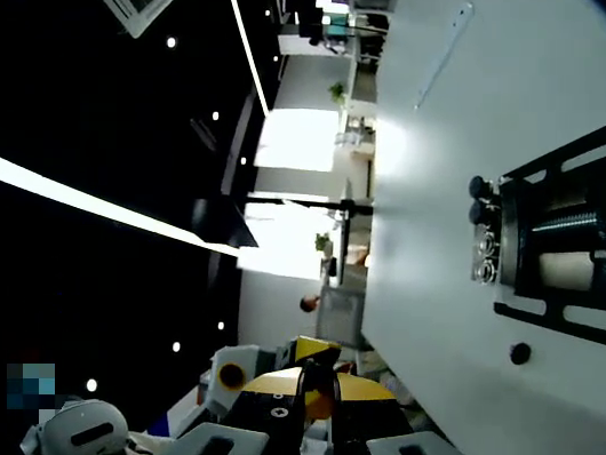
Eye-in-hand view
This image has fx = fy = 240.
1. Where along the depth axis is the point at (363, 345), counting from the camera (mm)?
1577 millimetres
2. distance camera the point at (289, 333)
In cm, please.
427.9 centimetres
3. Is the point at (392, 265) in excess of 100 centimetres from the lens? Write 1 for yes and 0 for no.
0
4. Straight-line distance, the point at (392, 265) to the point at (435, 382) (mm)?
347 millimetres
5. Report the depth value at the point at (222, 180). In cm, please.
380.0 centimetres
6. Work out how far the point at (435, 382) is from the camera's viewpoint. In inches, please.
9.8 inches
